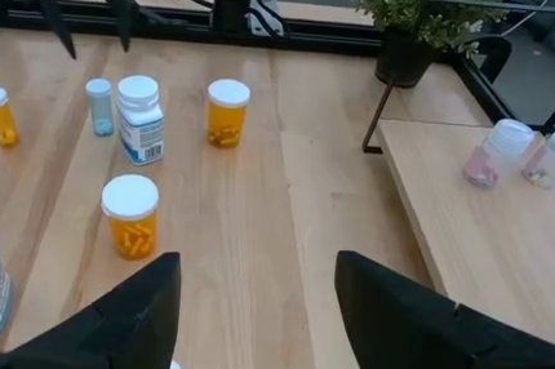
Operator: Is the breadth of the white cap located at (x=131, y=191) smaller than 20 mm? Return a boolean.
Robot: False
